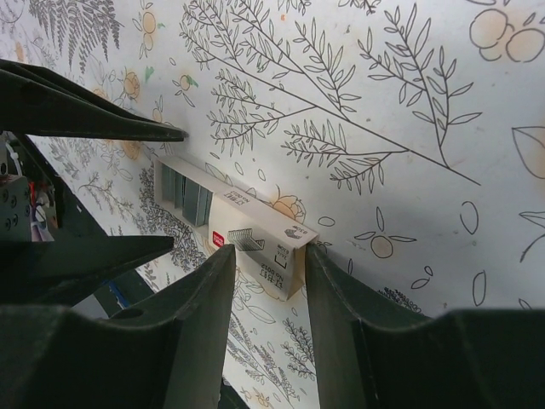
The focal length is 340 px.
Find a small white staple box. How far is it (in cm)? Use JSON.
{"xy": [269, 240], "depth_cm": 14.6}
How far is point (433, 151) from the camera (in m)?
0.11
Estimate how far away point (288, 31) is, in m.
0.13
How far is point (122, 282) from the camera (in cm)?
32.8
